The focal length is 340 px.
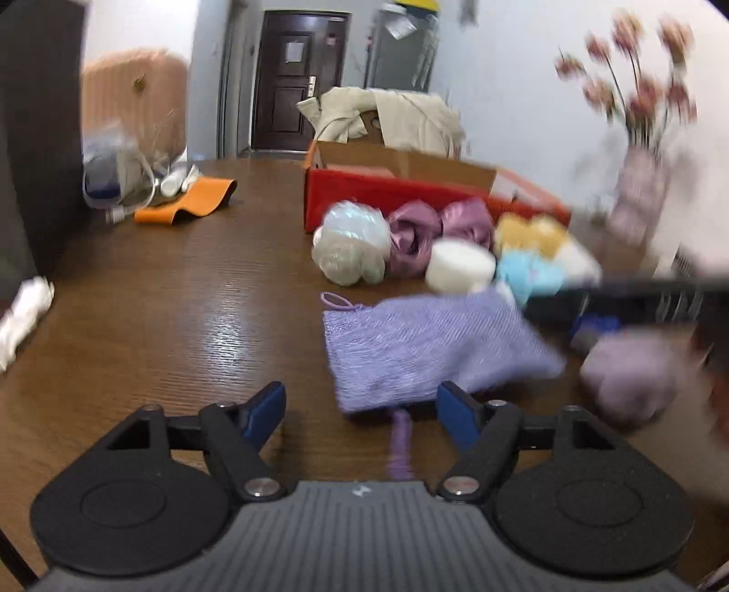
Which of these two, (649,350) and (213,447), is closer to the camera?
(213,447)

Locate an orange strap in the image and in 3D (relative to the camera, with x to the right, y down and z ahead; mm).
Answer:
(187, 207), at (-214, -117, 364)

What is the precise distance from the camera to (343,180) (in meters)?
0.315

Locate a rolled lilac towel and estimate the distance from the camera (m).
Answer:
(631, 378), 0.166 m

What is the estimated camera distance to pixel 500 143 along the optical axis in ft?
4.763

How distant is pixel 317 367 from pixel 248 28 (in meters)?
4.575

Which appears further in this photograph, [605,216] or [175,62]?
[605,216]

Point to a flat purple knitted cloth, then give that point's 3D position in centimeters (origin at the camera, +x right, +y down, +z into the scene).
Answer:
[424, 346], at (3.4, 2.4, 18.8)

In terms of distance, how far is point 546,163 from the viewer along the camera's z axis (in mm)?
1099

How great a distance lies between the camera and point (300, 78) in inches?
150.59

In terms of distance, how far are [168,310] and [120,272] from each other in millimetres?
89

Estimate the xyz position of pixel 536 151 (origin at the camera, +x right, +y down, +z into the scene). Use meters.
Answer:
(0.707, -0.623, 1.163)

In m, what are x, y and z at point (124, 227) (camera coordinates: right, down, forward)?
(-0.284, -0.090, 0.325)

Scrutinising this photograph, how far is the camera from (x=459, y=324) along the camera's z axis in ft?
0.652

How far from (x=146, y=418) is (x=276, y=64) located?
195.84 inches

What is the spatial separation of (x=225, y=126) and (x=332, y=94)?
2.935 metres

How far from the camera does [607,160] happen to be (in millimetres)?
773

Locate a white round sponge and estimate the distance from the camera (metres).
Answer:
(460, 267), 0.274 metres

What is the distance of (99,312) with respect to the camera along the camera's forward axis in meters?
0.205

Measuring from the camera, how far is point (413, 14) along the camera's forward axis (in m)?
2.167

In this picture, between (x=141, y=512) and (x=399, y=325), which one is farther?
(x=399, y=325)
